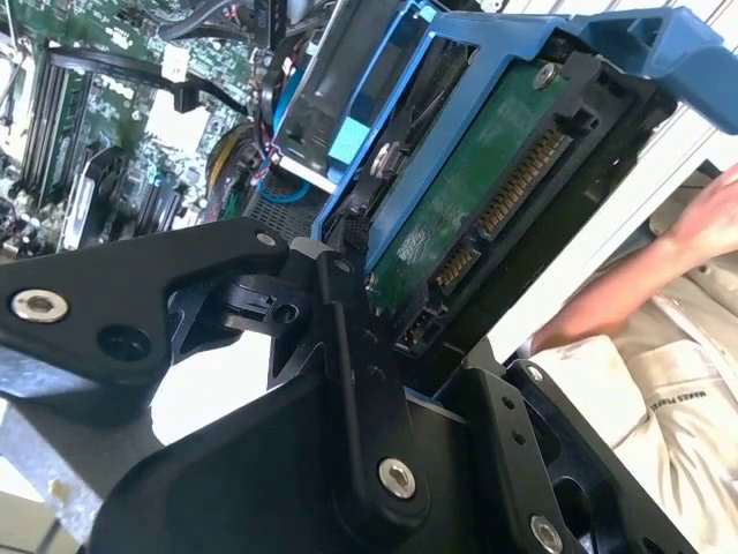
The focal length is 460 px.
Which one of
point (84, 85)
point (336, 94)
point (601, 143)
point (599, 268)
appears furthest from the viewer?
point (599, 268)

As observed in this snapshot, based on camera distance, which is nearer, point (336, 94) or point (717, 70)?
point (717, 70)

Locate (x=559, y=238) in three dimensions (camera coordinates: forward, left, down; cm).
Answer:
(9.2, -3.9, -0.8)

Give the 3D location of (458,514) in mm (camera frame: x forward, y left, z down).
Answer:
(74, -15, 39)

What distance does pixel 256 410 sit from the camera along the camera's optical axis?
7.1 cm

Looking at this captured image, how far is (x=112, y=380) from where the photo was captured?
6.0 cm

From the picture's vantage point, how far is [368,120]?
27.1 centimetres

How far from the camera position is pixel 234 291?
10.0 cm

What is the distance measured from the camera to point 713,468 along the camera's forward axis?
18.30 inches

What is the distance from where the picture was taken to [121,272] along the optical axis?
7.4 cm

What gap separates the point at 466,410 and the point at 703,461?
1.716 ft

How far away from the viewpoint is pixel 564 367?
58.9 cm

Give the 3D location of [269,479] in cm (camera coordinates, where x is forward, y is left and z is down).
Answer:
(6.3, 1.4, 2.8)

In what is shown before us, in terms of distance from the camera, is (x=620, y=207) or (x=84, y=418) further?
(x=620, y=207)

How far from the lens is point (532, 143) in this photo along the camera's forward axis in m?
0.09

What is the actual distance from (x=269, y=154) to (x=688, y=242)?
565 millimetres

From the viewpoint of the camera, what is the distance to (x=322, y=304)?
0.319 feet

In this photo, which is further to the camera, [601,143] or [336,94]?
[336,94]

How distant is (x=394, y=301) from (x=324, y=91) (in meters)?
0.19

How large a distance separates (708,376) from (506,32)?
1.969ft

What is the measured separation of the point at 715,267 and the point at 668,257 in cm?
22.3

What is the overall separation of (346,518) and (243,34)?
39.0 cm

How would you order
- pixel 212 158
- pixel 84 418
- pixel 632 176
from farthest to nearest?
1. pixel 632 176
2. pixel 212 158
3. pixel 84 418
